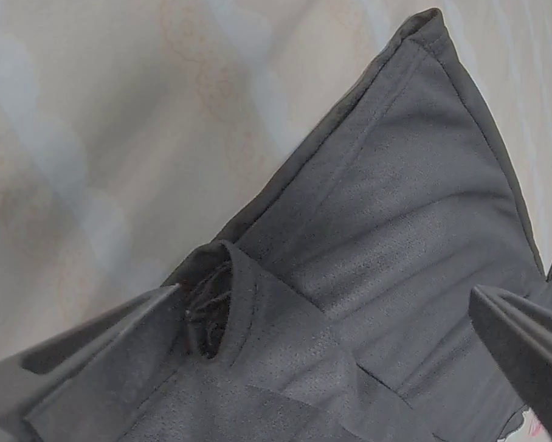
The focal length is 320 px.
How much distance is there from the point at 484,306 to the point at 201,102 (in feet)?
0.371

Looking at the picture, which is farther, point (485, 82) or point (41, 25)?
point (485, 82)

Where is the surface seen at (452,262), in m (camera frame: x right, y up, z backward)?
(0.113, -0.031, -0.190)

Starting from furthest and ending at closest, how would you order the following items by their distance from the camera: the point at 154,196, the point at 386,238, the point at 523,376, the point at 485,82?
the point at 485,82, the point at 386,238, the point at 154,196, the point at 523,376

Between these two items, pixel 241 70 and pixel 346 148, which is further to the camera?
pixel 346 148

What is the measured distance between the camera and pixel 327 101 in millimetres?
129

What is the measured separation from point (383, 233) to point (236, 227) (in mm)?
74

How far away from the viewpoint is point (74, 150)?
0.091m

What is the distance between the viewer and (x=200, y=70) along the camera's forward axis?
0.102 m

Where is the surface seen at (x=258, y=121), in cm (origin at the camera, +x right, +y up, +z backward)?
(-0.7, 3.7, -11.6)

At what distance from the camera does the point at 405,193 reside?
15.2 centimetres

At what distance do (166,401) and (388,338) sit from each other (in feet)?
0.390

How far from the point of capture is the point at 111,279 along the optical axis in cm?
10.5

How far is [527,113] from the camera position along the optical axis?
0.769 feet

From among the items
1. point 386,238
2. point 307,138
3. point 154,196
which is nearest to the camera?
point 154,196

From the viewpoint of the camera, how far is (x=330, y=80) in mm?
127

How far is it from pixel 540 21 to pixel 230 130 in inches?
15.19

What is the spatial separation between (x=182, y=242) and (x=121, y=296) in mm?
28

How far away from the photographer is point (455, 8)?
15.6 cm

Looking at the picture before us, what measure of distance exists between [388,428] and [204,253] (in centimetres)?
17.9

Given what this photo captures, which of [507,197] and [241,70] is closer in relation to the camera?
[241,70]

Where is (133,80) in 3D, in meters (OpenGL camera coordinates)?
(-0.048, 0.043, -0.093)

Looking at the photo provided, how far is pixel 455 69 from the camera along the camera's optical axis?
6.06 inches
